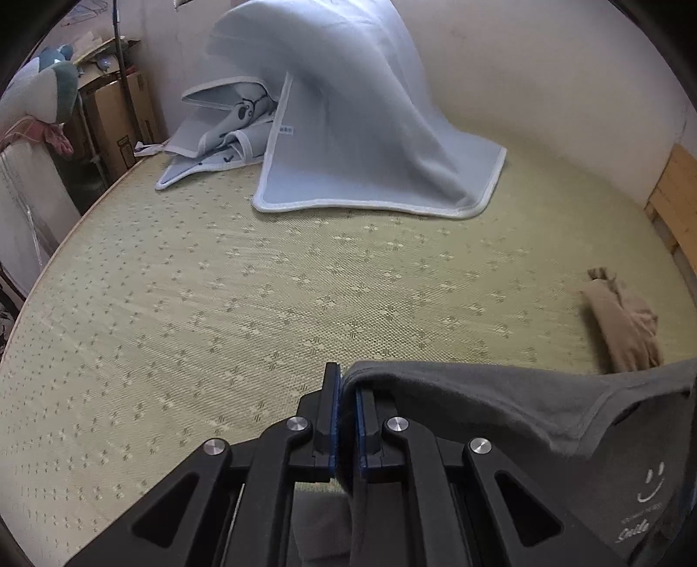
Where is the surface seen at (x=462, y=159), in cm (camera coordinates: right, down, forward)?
(22.9, -27.6, 43.1)

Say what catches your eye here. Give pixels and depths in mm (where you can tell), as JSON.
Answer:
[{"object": "dark grey T-shirt", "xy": [523, 406]}, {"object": "rack", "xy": [123, 73]}, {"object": "green woven mat", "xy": [218, 284], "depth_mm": 276}, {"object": "light blue blanket", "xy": [357, 114], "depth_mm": 376}]

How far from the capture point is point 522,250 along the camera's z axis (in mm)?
316

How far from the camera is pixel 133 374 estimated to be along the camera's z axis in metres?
0.210

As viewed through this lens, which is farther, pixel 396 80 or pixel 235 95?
pixel 235 95

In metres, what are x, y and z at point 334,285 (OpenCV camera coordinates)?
(-0.010, -0.017, 0.275)

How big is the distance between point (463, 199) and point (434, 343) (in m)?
0.245

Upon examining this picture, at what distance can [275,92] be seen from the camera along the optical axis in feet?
1.414

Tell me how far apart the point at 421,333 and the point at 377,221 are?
0.163 metres

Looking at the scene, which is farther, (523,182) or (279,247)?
(523,182)

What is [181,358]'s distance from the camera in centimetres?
22.4

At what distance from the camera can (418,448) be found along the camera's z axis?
0.209ft

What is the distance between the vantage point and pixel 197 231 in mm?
331

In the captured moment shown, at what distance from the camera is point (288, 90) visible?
0.404 metres

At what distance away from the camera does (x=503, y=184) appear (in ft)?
1.394

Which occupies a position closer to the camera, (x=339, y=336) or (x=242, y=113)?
(x=339, y=336)

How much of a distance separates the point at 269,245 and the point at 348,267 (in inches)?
3.98

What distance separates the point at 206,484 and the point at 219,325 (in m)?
0.219
